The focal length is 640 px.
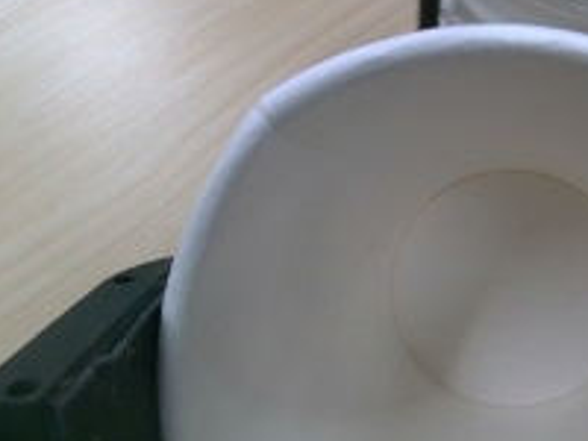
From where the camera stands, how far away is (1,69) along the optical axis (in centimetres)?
31.3

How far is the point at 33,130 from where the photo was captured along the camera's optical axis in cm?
28.9

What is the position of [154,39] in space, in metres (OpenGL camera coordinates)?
(-0.063, 0.085, -0.318)

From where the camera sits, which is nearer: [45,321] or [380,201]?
[380,201]

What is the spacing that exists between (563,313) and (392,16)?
24.8cm

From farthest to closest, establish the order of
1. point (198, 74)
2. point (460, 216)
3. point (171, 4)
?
point (171, 4), point (198, 74), point (460, 216)

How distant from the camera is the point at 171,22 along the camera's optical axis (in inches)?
12.81

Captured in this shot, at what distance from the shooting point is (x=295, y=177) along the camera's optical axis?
3.24 inches

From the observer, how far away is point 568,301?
0.100 m

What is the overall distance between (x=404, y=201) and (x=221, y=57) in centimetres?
23.0

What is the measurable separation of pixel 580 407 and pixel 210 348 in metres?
0.061

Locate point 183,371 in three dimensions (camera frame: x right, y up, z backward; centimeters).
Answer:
(-1.3, -1.9, -8.3)

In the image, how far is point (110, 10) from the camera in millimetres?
334

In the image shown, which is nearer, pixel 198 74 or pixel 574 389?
pixel 574 389

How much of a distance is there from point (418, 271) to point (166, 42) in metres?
0.244

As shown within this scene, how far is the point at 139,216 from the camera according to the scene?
0.259 meters

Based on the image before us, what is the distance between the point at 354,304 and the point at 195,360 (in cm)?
2.7

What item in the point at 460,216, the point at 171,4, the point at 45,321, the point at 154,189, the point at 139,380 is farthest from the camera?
the point at 171,4

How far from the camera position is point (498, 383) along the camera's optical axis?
10.8 cm

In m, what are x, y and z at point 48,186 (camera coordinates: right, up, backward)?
(-0.094, 0.013, -0.271)

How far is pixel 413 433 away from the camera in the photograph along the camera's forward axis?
10.1 centimetres

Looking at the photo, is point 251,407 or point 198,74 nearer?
point 251,407
